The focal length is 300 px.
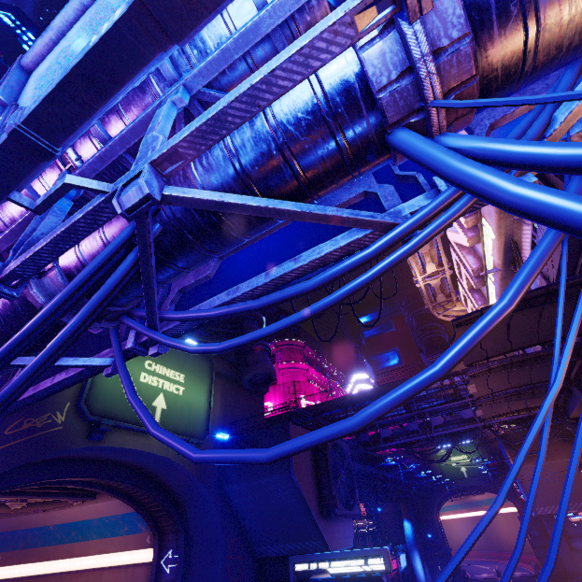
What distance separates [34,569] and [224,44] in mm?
33592

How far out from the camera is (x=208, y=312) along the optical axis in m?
3.84

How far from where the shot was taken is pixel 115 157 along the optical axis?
15.4 feet

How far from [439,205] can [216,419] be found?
66.2 feet

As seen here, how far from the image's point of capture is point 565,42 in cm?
238

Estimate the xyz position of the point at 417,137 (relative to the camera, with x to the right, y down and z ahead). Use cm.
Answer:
(105, -127, 249)

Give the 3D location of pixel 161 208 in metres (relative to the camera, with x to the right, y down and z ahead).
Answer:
(-1.46, -0.92, 3.36)

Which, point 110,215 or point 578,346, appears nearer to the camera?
point 110,215

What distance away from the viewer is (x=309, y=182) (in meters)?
3.10

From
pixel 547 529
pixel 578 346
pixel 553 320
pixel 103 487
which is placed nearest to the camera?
pixel 553 320

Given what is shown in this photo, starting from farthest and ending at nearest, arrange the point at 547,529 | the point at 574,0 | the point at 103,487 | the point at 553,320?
the point at 547,529, the point at 103,487, the point at 553,320, the point at 574,0

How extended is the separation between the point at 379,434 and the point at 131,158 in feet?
108

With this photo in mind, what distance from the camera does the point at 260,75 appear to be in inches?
88.8

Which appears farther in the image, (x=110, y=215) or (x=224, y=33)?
(x=224, y=33)

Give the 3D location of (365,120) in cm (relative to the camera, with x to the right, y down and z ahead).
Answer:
(67, -153, 269)

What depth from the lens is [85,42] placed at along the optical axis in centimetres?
291

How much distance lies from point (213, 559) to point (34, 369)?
19.0m

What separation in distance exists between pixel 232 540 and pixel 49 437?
1176 cm

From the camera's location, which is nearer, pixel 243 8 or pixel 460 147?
pixel 460 147

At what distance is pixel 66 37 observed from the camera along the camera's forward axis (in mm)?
3734

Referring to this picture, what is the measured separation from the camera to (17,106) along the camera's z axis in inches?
136

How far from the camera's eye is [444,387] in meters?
28.1

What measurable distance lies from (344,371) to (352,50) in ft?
243
